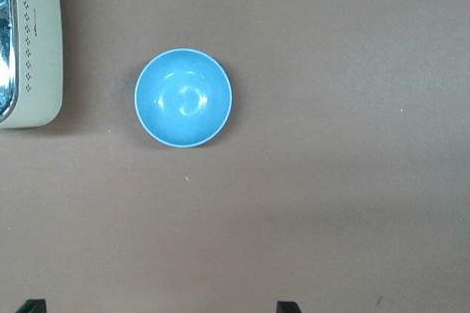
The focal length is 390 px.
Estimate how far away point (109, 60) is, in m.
0.585
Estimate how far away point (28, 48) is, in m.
0.446
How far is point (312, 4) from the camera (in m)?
0.567
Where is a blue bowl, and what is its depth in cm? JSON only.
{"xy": [184, 90], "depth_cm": 57.3}
